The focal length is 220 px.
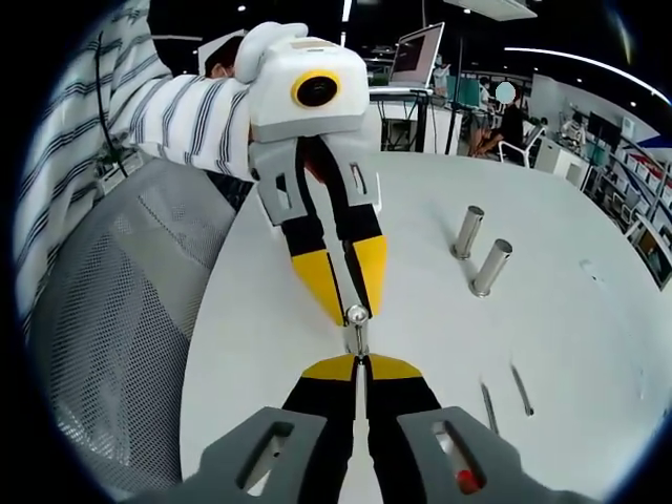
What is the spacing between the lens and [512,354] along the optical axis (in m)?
0.154

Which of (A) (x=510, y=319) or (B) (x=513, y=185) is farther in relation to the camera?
(B) (x=513, y=185)

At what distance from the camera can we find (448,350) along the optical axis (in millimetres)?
168

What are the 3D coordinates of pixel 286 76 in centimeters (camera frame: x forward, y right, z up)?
(8.3, -3.3, 9.4)

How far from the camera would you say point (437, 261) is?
0.244 meters

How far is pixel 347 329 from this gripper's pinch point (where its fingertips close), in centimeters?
6.3

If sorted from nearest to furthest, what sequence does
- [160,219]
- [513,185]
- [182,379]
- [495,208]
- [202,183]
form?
[182,379] → [160,219] → [202,183] → [495,208] → [513,185]

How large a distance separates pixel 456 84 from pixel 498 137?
733 millimetres

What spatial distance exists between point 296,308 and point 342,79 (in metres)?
0.189

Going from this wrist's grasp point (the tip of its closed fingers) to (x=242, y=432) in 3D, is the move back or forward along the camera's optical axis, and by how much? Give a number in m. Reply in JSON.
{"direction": "back", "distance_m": 0.082}

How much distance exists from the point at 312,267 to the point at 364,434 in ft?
0.410

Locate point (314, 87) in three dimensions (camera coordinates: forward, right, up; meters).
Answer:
(0.092, -0.019, 0.091)

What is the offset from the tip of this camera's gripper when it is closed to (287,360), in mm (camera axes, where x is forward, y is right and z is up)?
(40, -56, -24)

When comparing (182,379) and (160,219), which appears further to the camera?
(160,219)

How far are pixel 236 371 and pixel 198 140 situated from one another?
219mm

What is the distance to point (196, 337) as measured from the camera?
0.570ft

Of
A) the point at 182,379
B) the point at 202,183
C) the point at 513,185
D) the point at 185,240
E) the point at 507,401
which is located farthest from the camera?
the point at 513,185

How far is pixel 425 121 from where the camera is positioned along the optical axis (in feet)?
2.285

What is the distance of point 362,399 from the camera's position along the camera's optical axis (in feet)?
0.475

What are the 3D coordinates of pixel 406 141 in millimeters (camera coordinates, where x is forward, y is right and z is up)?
(2233, 645, 1323)

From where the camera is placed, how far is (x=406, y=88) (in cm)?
45.9

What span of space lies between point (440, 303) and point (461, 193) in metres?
0.264

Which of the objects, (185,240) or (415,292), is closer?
(415,292)

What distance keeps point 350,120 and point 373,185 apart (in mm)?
48

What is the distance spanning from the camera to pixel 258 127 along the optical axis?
11.1 centimetres

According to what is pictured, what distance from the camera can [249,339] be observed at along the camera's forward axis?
178 millimetres

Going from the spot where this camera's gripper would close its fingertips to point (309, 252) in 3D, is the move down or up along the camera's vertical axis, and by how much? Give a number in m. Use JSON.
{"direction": "up", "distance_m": 0.065}
